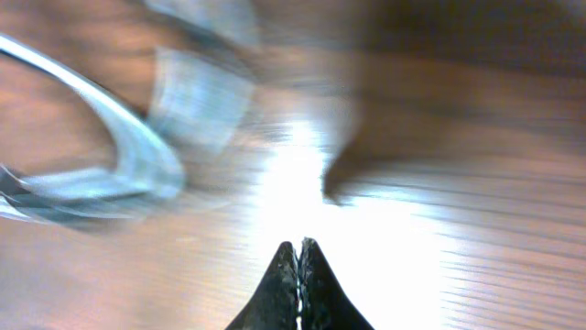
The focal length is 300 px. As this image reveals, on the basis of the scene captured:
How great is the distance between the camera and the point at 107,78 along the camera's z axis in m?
0.125

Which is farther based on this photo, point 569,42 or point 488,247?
point 488,247

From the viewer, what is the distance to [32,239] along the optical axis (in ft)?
0.669

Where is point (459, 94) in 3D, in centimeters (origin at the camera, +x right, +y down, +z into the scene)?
(4.7, -1.9, 8.3)

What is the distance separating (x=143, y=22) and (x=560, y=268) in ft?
0.533

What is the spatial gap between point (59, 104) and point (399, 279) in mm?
171

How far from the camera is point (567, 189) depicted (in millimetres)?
82

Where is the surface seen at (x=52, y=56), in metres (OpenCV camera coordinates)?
(-0.105, -0.048, 0.131)

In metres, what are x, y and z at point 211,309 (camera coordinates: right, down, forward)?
(-0.043, 0.080, 0.162)

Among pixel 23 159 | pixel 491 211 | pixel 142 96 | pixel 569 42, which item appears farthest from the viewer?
pixel 23 159

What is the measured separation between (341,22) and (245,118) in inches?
1.80

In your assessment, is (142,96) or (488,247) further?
(142,96)

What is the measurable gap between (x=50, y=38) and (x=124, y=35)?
0.042 metres

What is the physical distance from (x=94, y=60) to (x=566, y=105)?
0.533 feet

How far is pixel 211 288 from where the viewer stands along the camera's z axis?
0.509 feet

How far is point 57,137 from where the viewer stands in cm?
15.1

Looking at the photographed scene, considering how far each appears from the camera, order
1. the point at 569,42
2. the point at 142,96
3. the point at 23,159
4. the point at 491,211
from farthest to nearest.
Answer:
the point at 23,159 > the point at 142,96 > the point at 491,211 > the point at 569,42

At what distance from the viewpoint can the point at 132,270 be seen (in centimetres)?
17.5

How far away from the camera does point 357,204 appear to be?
10.7 centimetres

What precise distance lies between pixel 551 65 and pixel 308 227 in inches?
3.50

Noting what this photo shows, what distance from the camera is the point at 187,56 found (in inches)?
4.23

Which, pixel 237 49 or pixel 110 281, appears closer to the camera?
pixel 237 49

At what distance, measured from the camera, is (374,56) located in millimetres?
86
